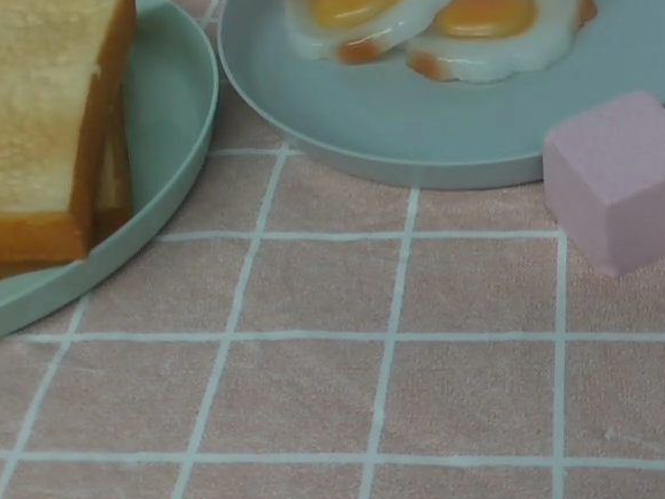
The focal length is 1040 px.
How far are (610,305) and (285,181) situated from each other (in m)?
0.120

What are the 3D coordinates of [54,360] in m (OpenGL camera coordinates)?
(-0.079, -0.032, -0.317)

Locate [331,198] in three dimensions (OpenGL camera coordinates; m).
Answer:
(0.000, 0.017, -0.343)

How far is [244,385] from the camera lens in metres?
0.297

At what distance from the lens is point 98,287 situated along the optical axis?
1.097 ft

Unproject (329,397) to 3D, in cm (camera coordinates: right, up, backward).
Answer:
(-0.1, -4.0, -28.8)

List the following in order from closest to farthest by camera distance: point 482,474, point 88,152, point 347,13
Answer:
point 482,474 < point 88,152 < point 347,13

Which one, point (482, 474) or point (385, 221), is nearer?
point (482, 474)

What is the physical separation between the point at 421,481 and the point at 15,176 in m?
0.145

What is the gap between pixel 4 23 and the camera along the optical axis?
36.4cm

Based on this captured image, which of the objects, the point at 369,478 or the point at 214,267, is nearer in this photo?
the point at 369,478

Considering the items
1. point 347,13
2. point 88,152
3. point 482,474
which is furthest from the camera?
point 347,13

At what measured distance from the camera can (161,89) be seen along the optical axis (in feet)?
1.288

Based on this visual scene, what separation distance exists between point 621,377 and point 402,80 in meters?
0.150

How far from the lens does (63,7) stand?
0.369 meters

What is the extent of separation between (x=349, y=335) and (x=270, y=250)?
0.151ft

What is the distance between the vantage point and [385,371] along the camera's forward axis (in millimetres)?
290

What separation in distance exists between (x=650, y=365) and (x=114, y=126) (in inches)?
7.58

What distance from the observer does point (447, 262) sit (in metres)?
0.313

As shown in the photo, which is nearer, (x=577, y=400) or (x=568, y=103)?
(x=577, y=400)

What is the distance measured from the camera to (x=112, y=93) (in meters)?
0.350

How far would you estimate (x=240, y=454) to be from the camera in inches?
11.06

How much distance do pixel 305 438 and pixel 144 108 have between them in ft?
0.525
